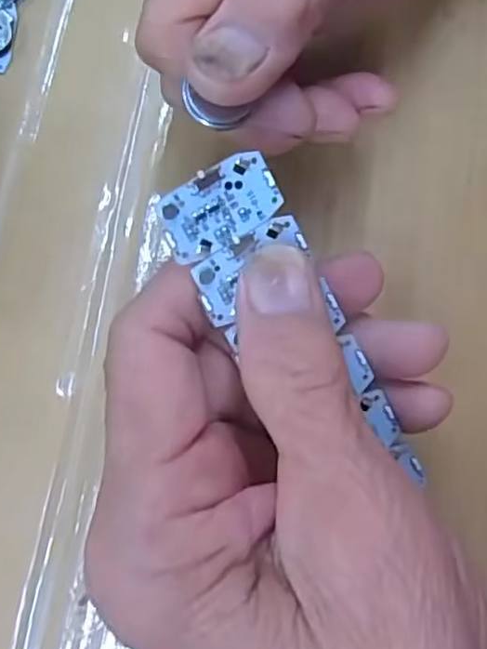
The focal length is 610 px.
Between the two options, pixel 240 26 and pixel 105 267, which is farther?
pixel 105 267

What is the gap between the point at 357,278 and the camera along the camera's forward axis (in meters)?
0.163

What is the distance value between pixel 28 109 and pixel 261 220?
126 millimetres

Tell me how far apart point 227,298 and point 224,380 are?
0.021 m

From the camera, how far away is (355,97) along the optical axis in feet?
0.569

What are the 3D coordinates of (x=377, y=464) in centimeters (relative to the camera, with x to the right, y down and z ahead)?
(2.4, 2.4, 12.3)

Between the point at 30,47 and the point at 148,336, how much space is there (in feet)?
0.495

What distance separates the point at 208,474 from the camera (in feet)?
0.431

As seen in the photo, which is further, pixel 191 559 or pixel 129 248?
pixel 129 248

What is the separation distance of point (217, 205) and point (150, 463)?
5.9 centimetres

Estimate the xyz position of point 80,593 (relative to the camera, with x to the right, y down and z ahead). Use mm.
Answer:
(-52, 82, 208)

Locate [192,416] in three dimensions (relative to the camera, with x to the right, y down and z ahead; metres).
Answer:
(-0.011, 0.018, 0.136)

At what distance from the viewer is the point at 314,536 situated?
119 millimetres

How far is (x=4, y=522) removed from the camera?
21.0 cm

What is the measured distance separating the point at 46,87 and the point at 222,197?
0.122 metres

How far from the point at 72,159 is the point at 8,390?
0.280 feet

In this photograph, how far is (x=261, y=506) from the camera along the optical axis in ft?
0.437

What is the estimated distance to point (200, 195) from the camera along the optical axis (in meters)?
0.140

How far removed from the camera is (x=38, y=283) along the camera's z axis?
21.7 cm

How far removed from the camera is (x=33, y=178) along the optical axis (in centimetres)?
21.8

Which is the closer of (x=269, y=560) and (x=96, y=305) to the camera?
(x=269, y=560)
